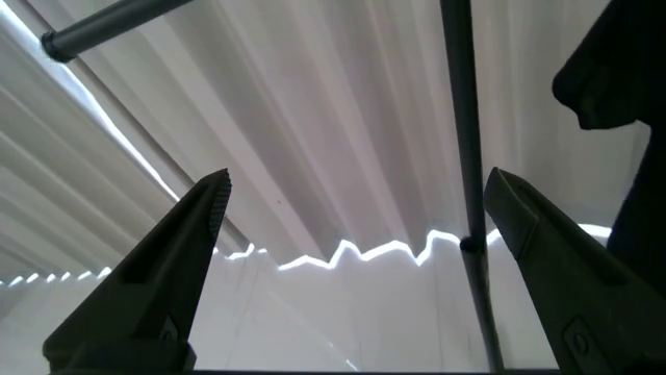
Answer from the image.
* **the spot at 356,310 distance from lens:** 122 cm
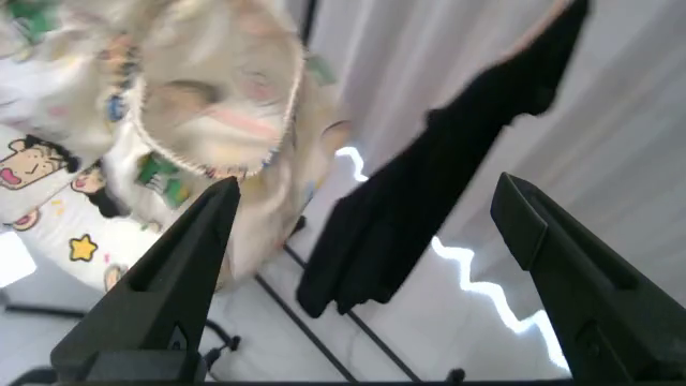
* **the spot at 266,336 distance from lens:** 104 cm
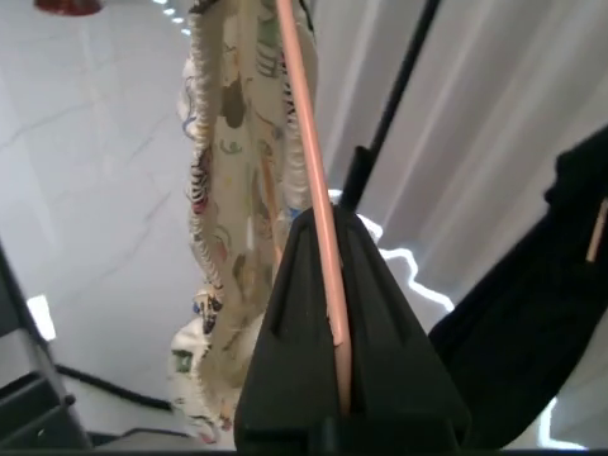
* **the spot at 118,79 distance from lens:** 198 cm
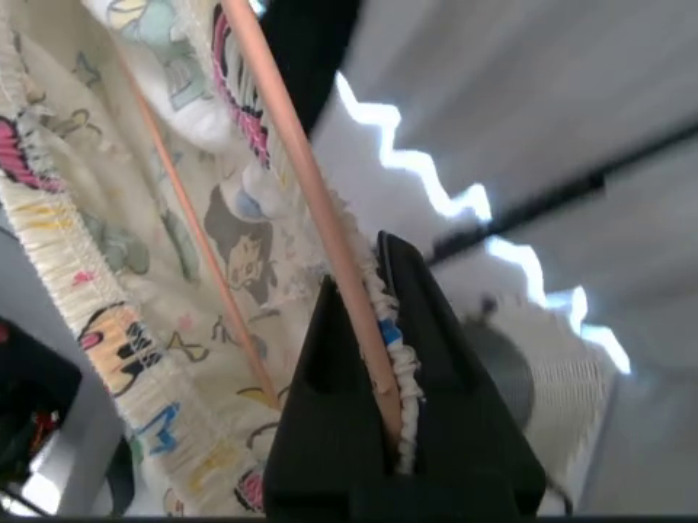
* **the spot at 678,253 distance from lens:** 113 cm
